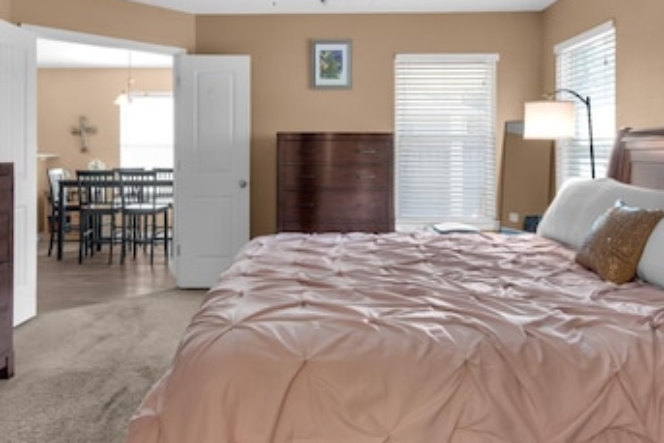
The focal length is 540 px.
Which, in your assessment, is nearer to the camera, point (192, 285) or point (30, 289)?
point (30, 289)

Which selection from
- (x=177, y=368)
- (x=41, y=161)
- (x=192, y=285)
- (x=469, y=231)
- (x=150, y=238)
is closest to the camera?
(x=177, y=368)

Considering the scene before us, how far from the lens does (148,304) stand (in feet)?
14.0

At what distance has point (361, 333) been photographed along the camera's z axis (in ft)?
4.68

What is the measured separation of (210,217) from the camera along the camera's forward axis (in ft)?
15.5

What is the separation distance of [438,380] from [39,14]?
13.0ft

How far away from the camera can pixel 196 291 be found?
476cm

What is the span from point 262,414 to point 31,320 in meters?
3.28

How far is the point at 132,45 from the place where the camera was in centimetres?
429

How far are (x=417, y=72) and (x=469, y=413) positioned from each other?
4020 millimetres

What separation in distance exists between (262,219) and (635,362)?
12.7 feet

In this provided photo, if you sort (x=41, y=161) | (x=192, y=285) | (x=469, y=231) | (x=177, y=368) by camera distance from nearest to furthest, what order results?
(x=177, y=368)
(x=469, y=231)
(x=192, y=285)
(x=41, y=161)

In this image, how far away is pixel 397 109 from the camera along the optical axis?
16.1 feet

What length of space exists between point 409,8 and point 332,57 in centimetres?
80

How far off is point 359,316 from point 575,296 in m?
0.79

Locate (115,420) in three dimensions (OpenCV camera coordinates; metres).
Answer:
(-0.99, 0.88, 2.49)

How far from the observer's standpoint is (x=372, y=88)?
4854 mm

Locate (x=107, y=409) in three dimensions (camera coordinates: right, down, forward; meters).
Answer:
(-1.07, 0.87, 2.59)

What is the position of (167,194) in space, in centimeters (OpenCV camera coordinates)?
(-229, -40, 727)

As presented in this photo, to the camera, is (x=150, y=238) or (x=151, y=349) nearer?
(x=151, y=349)

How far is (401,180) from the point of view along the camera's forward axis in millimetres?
5037

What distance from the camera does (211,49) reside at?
15.6 feet

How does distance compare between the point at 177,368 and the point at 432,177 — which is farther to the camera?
the point at 432,177
